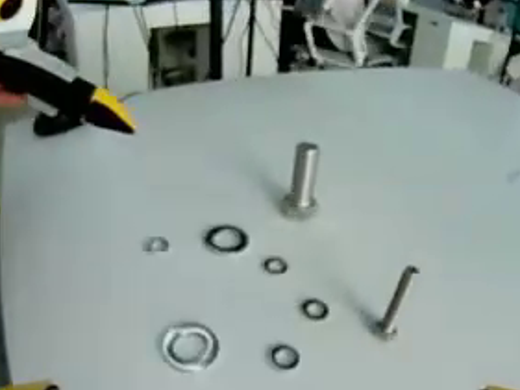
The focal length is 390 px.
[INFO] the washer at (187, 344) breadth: 0.030 m
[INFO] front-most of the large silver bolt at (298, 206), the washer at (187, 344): The washer
